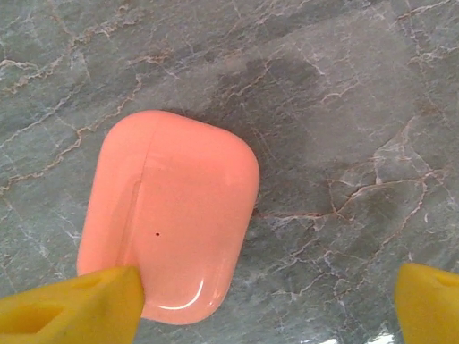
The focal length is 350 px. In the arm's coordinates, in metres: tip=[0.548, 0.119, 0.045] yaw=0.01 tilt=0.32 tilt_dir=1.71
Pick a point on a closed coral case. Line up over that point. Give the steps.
Closed coral case: at (167, 214)
Where the gripper would land: (268, 247)
Error right in the picture ≈ -0.026 m
Error up in the picture ≈ 0.018 m
Picture right, in the arm's axes = (cos(yaw), sin(yaw)) = (cos(0.01), sin(0.01)) = (1.000, 0.010)
Picture up, in the arm's axes = (-sin(yaw), cos(yaw)) = (-0.010, 1.000)
Move = error right × picture right + error up × picture up = -0.026 × (1.000, 0.010) + 0.018 × (-0.010, 1.000) = (-0.026, 0.018) m
New position = tip + move = (0.548, 0.119) + (-0.026, 0.018) = (0.522, 0.137) m
Length of the move = √((-0.026)² + 0.018²) = 0.032 m
Lined up to begin with (within 0.02 m)? 0.032 ≥ 0.02, so no
